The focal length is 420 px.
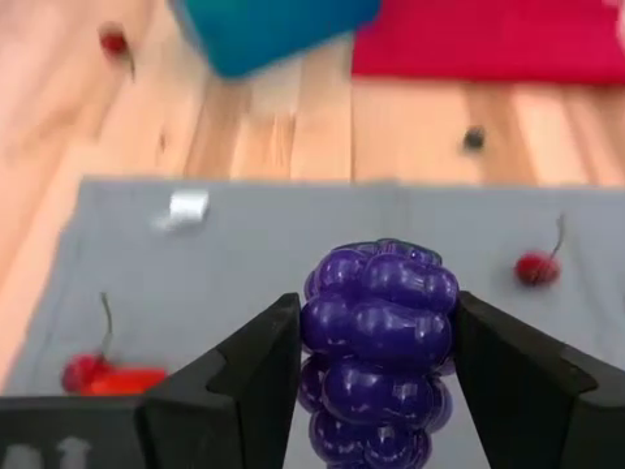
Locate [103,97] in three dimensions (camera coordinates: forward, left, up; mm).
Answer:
(369, 178, 117)

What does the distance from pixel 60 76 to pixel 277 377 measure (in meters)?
0.41

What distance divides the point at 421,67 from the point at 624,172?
0.17 m

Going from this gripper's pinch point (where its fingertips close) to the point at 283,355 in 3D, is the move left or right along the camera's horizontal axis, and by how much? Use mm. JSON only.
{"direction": "left", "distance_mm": 22}

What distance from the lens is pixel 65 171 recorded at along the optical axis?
32.4 centimetres

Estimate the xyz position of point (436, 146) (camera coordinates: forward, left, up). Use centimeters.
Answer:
(31.2, -9.3, 6.6)

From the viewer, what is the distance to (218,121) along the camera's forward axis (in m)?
0.34

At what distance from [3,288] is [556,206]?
36.3cm

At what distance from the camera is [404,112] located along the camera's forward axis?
13.16 inches

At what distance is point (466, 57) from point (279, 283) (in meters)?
0.25

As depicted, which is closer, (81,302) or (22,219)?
(81,302)

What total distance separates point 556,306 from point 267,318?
214 millimetres

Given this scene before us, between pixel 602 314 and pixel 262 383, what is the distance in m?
0.24

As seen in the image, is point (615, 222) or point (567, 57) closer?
point (615, 222)

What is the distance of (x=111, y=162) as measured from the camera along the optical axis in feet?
1.07

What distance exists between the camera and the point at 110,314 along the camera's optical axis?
10.14 inches

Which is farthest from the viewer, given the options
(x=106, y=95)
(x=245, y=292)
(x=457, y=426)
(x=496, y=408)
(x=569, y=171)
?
(x=106, y=95)

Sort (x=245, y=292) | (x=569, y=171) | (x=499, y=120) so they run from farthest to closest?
(x=499, y=120) → (x=569, y=171) → (x=245, y=292)

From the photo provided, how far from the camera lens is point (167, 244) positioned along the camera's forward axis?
282 millimetres

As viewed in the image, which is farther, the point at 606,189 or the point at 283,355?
the point at 606,189

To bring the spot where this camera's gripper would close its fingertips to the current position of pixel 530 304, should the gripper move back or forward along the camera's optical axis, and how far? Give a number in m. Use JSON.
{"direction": "forward", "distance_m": 0.131}

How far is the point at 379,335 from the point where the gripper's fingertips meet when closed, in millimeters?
16

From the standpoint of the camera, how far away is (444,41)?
0.37 m

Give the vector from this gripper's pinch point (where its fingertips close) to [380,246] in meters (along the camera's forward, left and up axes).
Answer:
(0.007, -0.003, 0.017)

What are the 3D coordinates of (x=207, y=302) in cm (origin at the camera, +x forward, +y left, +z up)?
(25.7, 6.3, -4.1)

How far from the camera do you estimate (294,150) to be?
1.051ft

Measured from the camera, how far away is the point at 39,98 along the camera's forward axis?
37.2 centimetres
